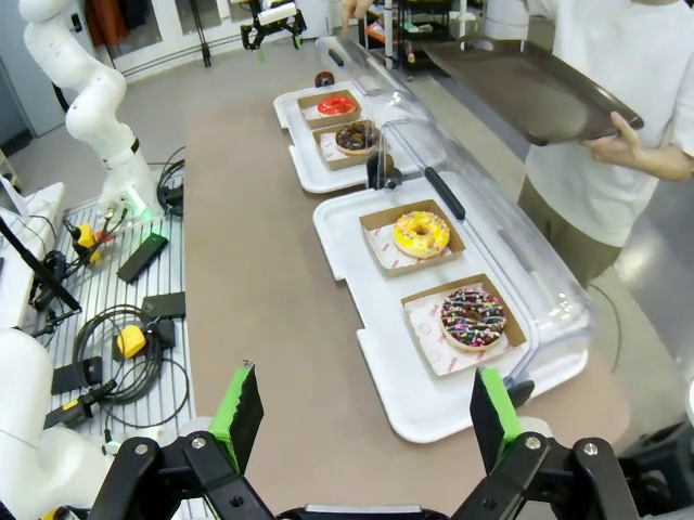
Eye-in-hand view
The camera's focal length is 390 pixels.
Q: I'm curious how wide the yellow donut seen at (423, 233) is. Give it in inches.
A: Roughly 3.5 in.
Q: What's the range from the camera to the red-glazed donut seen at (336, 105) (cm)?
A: About 93.2 cm.
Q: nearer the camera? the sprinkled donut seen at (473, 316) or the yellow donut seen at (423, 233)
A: The sprinkled donut is closer to the camera.
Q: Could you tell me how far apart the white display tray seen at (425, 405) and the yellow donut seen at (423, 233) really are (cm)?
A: Straight line: 29.3 cm.
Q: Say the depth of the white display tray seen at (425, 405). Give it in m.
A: 0.485 m or so.
